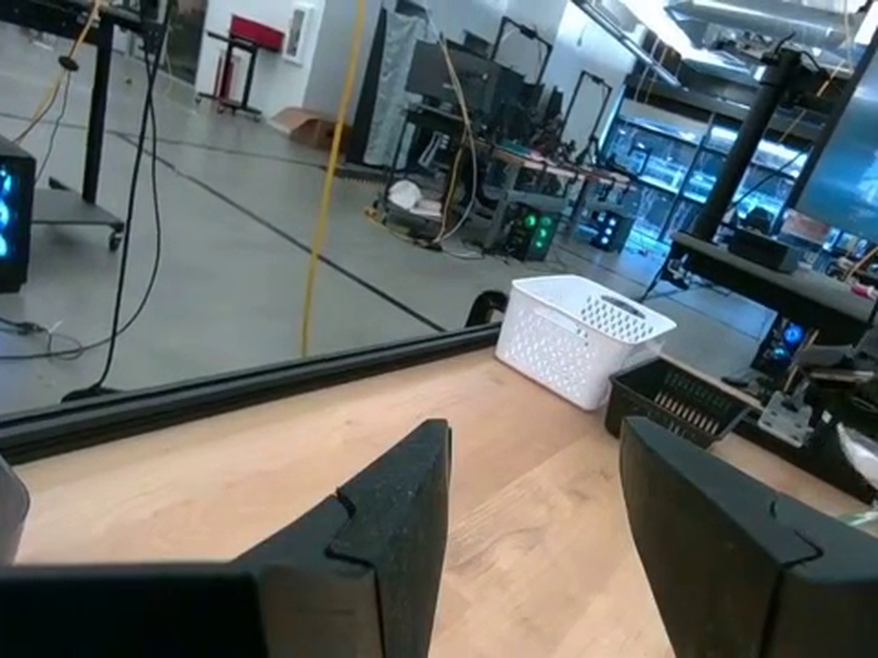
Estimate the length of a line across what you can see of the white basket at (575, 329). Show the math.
Real size ~ 13.2 cm
Edge pixels: (509, 305), (625, 363)
Size in the image = sqrt((625 - 509)**2 + (363 - 305)**2) = 130 px
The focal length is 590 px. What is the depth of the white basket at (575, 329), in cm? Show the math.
Distance = focal length * real size / size in the image = 590 * 13.2 / 130 = 59.9 cm
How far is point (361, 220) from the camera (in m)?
4.59
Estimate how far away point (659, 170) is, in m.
5.08
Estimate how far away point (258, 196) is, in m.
4.24
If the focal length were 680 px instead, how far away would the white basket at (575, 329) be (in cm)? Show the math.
Distance = focal length * real size / size in the image = 680 * 13.2 / 130 = 69.0 cm
